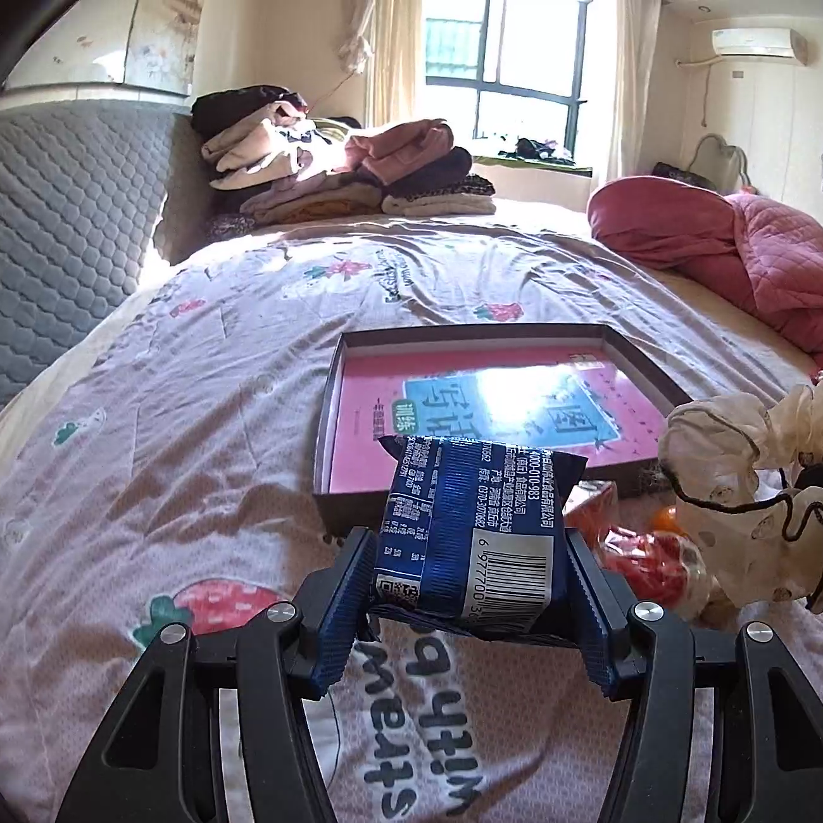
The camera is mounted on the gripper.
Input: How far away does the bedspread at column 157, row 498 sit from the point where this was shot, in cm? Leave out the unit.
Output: 22.3
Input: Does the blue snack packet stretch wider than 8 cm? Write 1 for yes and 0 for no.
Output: 0
